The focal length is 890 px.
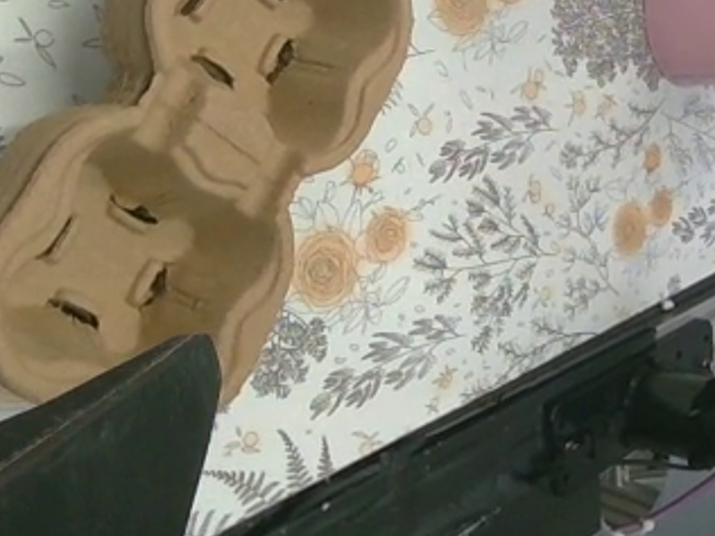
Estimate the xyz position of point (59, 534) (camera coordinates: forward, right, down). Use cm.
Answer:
(10.1, -3.2, 2.9)

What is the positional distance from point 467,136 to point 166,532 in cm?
40.0

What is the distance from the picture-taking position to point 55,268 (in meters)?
0.340

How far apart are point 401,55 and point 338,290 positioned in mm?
140

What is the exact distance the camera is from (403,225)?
1.590 feet

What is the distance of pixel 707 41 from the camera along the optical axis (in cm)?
57.1

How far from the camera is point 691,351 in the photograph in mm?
673

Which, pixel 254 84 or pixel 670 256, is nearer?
pixel 254 84

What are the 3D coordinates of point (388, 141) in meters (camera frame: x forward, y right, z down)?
(0.471, 0.017, -0.067)

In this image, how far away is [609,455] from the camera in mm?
619

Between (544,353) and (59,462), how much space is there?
0.495m

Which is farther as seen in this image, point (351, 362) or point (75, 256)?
point (351, 362)

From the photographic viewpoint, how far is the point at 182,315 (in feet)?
1.161

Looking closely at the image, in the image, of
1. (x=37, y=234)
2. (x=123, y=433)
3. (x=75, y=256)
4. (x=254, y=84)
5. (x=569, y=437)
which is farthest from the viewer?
(x=569, y=437)

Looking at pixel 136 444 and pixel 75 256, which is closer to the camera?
pixel 136 444

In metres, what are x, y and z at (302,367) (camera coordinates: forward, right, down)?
(0.455, -0.027, 0.050)

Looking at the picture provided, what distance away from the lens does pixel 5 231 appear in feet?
0.942

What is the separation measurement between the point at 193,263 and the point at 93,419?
256mm

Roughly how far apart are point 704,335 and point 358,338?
0.348 metres

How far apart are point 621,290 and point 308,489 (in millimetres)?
272

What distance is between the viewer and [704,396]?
1.866 feet

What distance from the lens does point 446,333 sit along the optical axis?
0.514m

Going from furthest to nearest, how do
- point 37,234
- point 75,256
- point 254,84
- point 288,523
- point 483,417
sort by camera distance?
point 483,417, point 288,523, point 254,84, point 75,256, point 37,234
